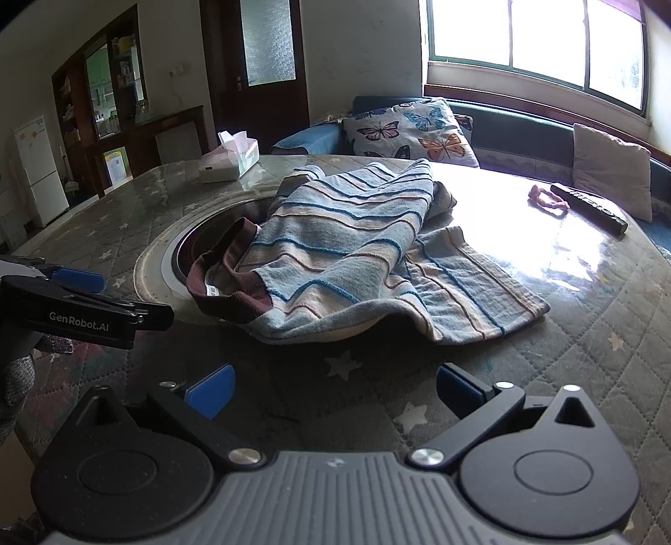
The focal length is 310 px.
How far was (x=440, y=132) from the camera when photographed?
1370 millimetres

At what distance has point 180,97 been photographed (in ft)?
6.829

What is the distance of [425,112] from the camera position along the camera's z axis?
1.412 m

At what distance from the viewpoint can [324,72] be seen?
1.703m

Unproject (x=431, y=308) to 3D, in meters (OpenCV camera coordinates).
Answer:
(0.072, 0.013, 0.228)

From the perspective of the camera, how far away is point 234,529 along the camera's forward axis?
3.5cm

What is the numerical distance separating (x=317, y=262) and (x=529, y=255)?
0.232m

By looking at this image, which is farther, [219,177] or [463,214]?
[219,177]

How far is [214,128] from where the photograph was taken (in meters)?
2.206

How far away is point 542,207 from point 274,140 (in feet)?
7.520

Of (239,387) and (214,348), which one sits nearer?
(239,387)

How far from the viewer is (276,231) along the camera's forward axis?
0.963ft

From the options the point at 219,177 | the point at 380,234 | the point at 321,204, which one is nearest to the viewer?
the point at 380,234

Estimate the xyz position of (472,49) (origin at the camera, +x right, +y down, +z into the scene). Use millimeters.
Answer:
(1111, -1946, 1766)

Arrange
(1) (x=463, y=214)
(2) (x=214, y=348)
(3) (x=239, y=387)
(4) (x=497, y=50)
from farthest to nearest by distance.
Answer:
(4) (x=497, y=50)
(1) (x=463, y=214)
(2) (x=214, y=348)
(3) (x=239, y=387)

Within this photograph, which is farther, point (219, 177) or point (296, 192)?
point (219, 177)

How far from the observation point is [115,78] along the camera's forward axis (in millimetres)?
2130

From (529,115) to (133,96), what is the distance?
3.633 metres

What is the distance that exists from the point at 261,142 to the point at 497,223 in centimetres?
238.6

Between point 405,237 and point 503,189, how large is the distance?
32.1 centimetres

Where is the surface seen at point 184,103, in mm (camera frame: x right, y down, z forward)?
(-1304, -1620, 2108)

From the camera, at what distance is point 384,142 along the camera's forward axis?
55.20 inches

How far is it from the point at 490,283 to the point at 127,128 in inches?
116.32
